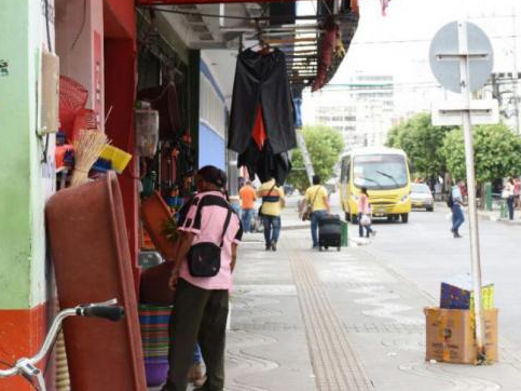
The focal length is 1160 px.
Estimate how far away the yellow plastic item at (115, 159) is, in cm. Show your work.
Edge pixels: (101, 150), (127, 165)
Real span ~ 20.0 cm
Span in the image = sqrt((127 - 101)**2 + (165 - 150)**2) = 30 px
Depth = focal length * real span / span in the image = 1160 * 20.0 / 30 = 773.3 cm
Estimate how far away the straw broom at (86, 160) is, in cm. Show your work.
Edge pixels: (98, 129), (70, 186)
Real span ~ 37.3 cm
Span in the image = sqrt((98 - 70)**2 + (186 - 129)**2) = 64 px
Depth = focal length * real span / span in the image = 1160 * 37.3 / 64 = 676.1 cm
